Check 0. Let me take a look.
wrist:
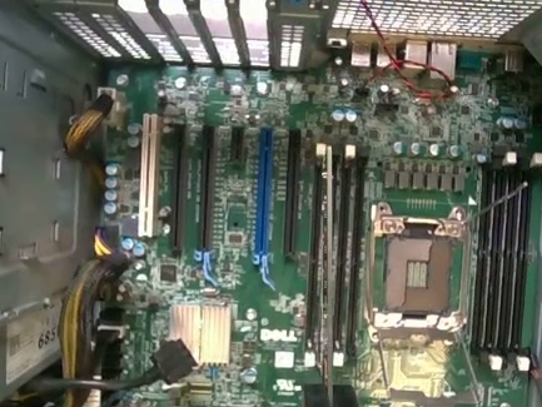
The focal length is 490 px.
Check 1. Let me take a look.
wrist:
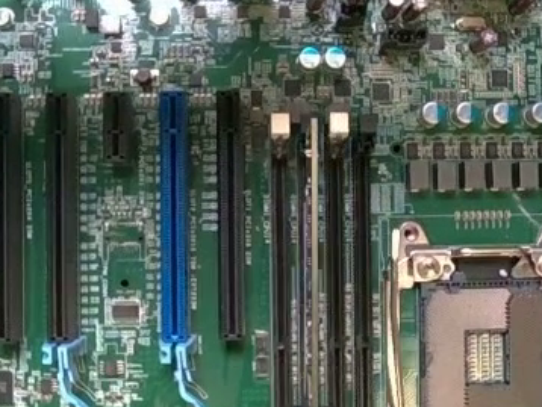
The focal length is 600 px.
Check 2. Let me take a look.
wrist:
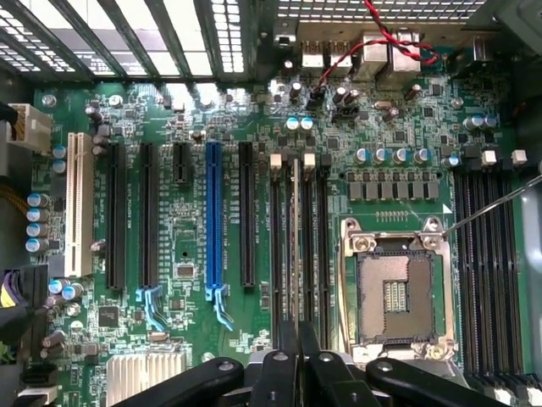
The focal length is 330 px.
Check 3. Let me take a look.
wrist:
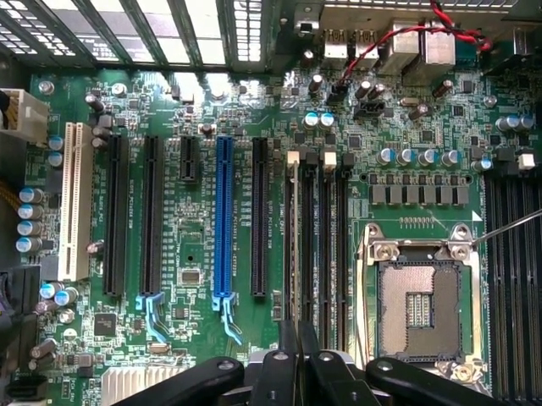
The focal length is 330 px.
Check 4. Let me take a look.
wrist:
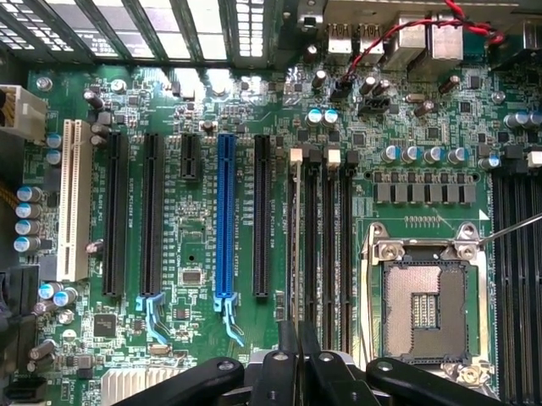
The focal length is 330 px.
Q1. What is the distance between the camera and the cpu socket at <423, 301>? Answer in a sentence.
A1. Its depth is about 194 mm.

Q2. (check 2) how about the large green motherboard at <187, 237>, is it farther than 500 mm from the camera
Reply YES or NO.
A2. NO

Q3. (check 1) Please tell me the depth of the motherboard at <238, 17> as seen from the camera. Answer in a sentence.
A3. It's about 227 mm away.

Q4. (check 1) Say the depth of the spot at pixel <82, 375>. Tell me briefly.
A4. Approximately 221 mm.

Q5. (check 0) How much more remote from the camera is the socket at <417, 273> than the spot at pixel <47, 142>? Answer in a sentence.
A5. My estimate is 70 mm.

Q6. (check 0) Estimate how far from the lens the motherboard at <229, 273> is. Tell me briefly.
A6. Approximately 365 mm.

